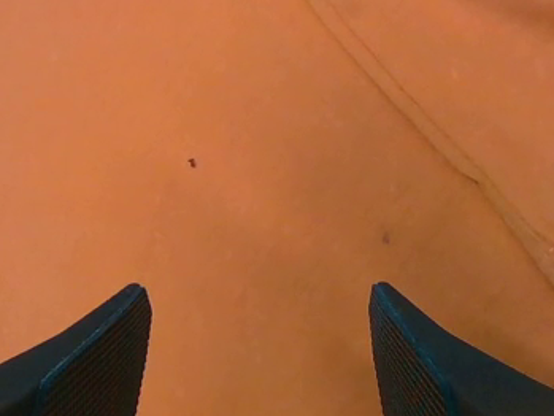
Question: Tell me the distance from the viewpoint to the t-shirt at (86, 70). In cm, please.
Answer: 26.0 cm.

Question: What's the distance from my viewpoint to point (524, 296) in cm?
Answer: 19.8 cm.

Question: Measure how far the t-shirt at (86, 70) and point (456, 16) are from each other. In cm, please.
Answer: 14.8 cm.

